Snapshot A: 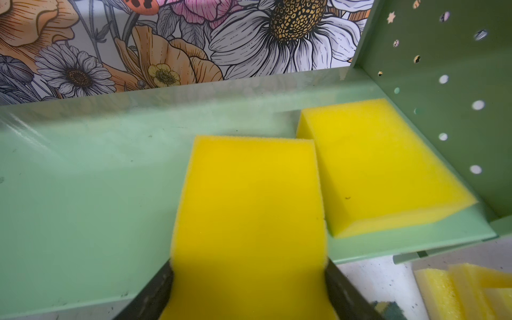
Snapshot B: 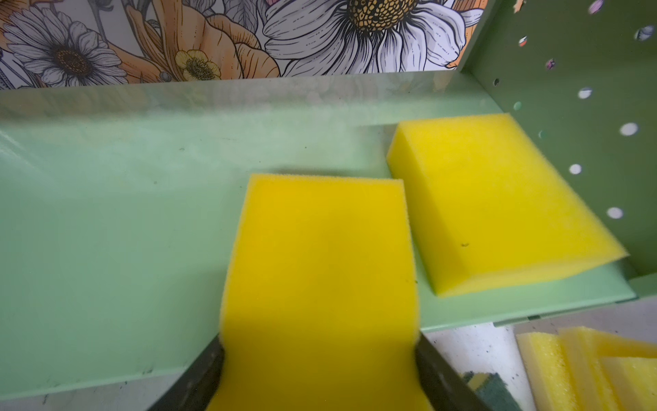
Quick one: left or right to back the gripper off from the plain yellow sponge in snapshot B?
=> left
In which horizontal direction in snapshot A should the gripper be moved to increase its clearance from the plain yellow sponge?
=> left
